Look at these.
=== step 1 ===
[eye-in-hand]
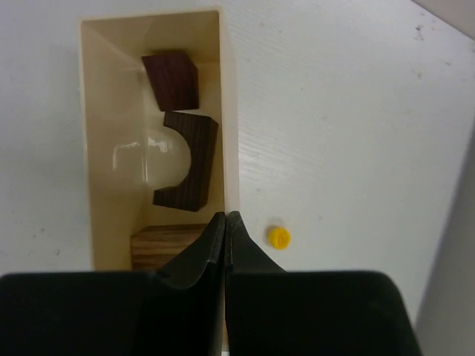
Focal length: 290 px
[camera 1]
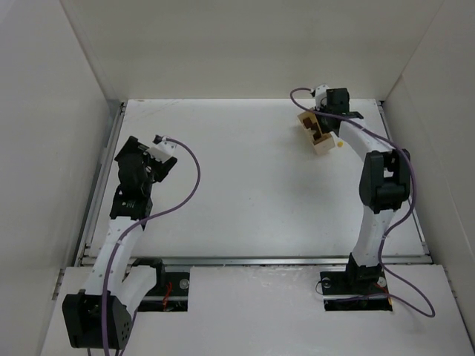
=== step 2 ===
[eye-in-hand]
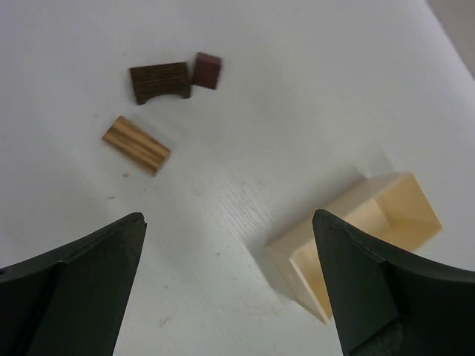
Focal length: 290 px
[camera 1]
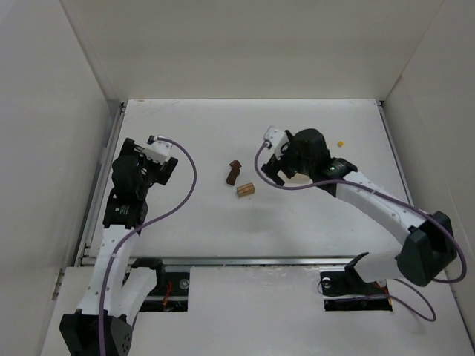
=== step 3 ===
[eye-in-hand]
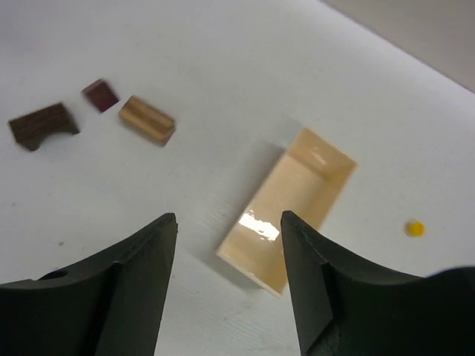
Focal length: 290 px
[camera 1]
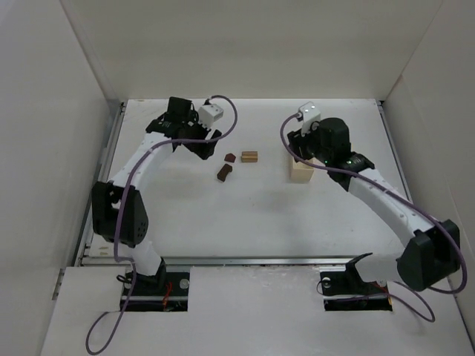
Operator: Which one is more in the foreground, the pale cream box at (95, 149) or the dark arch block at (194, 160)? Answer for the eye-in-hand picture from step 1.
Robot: pale cream box
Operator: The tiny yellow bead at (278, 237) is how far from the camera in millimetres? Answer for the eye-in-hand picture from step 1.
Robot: 252
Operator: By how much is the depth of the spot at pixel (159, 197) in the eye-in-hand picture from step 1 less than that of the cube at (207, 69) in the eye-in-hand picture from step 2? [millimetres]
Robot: 134
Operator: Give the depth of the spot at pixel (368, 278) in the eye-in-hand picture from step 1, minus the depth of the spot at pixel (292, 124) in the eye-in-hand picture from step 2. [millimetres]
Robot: -322
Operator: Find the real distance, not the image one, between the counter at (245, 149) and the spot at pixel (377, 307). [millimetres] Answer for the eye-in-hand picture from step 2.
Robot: 270
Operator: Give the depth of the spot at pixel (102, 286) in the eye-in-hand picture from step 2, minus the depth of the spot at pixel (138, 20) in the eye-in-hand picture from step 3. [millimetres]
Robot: -298
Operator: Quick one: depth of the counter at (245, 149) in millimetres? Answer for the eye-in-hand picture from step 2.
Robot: 340
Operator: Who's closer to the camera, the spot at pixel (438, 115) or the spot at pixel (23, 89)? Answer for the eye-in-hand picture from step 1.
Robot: spot at pixel (23, 89)
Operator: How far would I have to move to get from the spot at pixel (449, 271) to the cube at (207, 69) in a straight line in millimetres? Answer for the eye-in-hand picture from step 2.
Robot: 301
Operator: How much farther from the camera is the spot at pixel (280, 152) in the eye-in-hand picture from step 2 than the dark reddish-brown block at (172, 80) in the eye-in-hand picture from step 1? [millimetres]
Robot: 169
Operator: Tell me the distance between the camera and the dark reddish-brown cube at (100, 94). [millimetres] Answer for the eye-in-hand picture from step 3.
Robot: 356
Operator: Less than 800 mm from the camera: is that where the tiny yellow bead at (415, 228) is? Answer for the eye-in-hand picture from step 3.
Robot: Yes.
